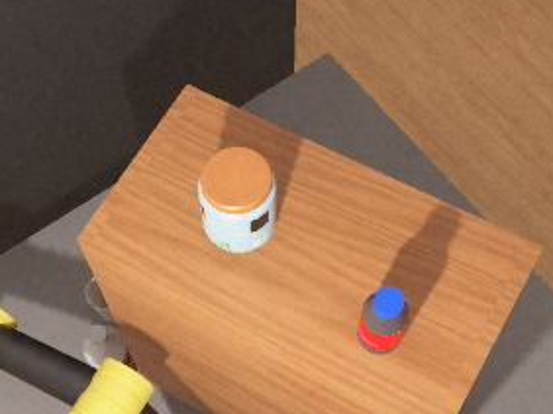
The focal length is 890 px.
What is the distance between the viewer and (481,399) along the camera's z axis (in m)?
1.50

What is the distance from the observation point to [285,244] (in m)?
1.04

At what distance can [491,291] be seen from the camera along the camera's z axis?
1.02 meters

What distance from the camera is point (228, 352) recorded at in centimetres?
109.3

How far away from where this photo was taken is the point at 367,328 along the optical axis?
932 millimetres

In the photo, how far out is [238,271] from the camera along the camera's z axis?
1028 mm

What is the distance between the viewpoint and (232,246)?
1.02 metres

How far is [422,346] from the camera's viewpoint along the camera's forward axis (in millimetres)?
985

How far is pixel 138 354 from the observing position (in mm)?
1375
